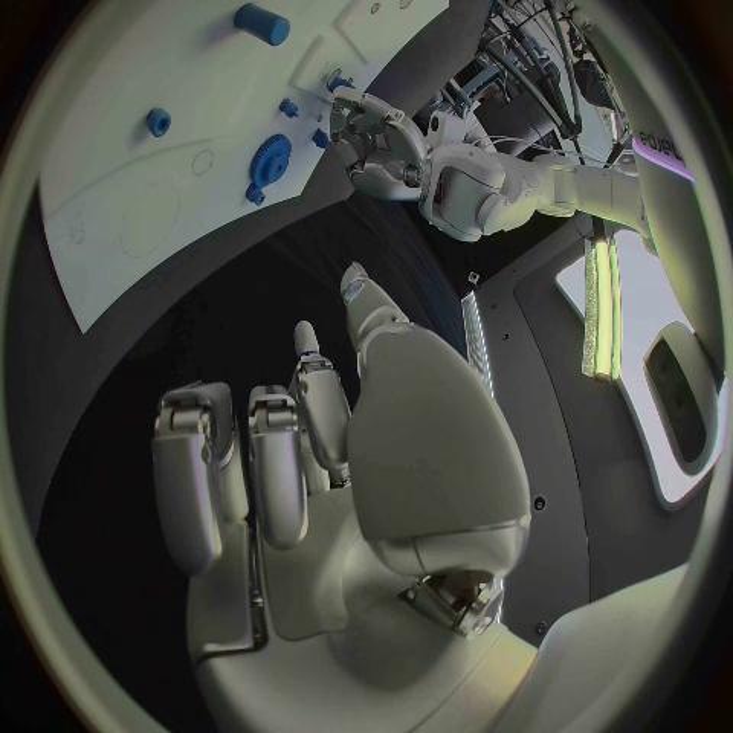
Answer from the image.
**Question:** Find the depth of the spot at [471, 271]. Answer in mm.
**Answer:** 2241

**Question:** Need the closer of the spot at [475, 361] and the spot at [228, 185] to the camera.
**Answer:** spot at [228, 185]

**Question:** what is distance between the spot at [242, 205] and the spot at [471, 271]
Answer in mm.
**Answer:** 2643

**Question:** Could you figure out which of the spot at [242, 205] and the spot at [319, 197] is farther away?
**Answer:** spot at [319, 197]

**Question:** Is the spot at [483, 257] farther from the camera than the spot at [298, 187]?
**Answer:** Yes.

